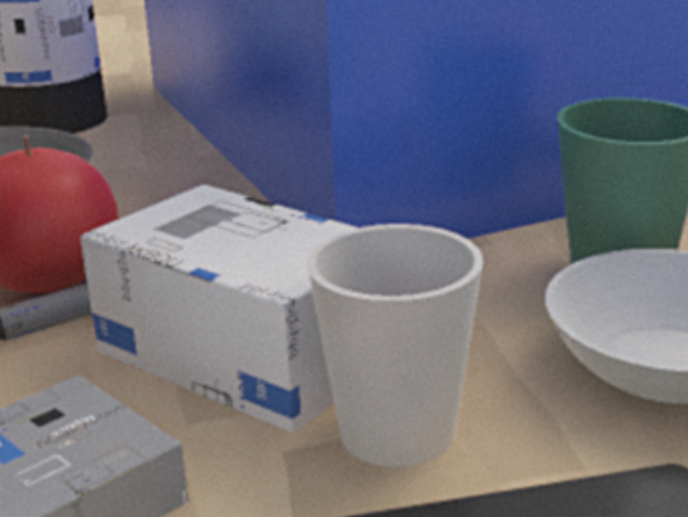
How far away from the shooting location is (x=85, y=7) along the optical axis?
0.791 m

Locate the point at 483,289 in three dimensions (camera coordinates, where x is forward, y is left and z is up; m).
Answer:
(0.553, -0.073, -0.016)

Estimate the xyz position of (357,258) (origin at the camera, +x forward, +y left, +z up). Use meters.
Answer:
(0.434, -0.006, 0.000)

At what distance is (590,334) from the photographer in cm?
48.5

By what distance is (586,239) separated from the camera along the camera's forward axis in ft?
1.749

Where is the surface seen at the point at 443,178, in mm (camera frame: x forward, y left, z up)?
(588, -56, 45)

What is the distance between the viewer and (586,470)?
16.10 inches

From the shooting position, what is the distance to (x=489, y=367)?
1.581 feet

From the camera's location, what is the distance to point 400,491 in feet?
1.328

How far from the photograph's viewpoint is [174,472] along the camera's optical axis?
15.60 inches

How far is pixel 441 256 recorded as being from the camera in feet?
1.409

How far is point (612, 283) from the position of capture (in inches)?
19.83
